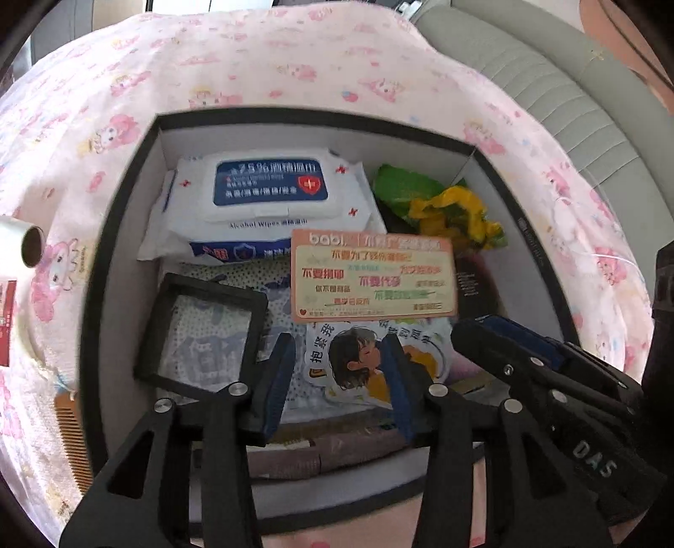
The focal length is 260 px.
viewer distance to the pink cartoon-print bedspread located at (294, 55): 41 cm
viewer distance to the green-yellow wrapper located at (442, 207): 17 cm
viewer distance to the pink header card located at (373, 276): 16 cm
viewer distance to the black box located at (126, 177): 10 cm
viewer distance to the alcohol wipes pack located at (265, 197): 15 cm
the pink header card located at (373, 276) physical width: 6 cm
